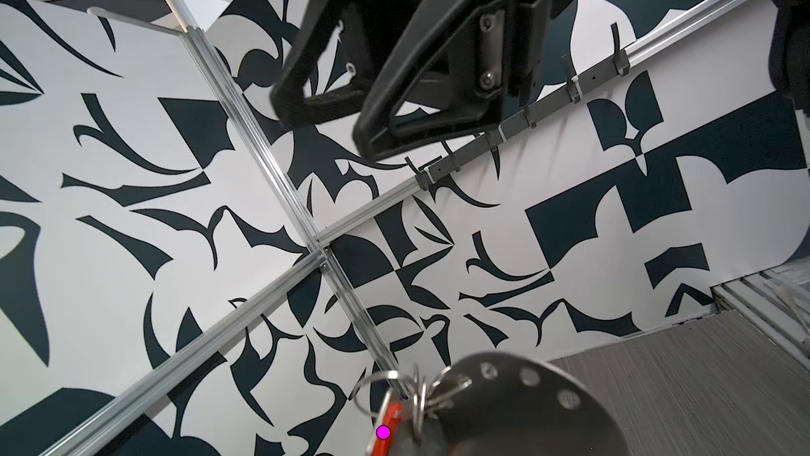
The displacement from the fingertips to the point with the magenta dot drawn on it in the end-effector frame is 0.8 cm to the left, 0.9 cm up and 0.4 cm back.
